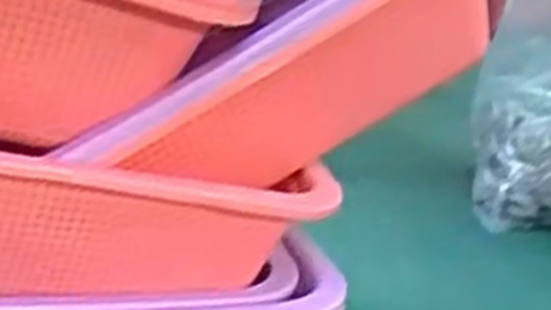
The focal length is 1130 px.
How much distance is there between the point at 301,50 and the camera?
44.0 centimetres

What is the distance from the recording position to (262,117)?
45.7cm

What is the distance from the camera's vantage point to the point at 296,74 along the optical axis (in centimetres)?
44.8

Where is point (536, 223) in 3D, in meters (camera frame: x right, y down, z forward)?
(0.195, 0.052, 0.847)

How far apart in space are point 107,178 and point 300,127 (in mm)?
95

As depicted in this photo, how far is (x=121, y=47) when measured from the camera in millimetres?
409

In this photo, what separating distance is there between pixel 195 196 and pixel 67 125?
56 mm

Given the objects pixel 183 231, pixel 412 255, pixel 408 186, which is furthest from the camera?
pixel 408 186

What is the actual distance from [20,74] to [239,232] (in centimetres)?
10.9

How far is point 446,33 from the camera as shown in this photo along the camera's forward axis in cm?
48.5

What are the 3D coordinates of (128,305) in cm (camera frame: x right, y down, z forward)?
(-5.8, 5.9, 44.6)

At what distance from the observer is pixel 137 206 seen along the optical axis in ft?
1.423

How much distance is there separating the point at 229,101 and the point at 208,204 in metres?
0.041

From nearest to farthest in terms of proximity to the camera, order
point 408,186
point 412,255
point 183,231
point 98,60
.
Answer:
1. point 98,60
2. point 183,231
3. point 412,255
4. point 408,186

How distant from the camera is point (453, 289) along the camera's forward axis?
0.740 meters

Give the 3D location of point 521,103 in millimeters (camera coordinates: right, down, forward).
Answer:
(193, -41, 885)

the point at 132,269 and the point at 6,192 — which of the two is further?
the point at 132,269

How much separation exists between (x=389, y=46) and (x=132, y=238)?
132mm

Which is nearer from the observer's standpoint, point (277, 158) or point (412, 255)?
point (277, 158)

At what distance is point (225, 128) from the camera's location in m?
0.452

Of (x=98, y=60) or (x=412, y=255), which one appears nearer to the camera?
(x=98, y=60)

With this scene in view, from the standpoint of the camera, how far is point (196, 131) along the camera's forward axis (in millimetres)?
445

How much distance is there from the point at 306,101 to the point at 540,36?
51.9 cm
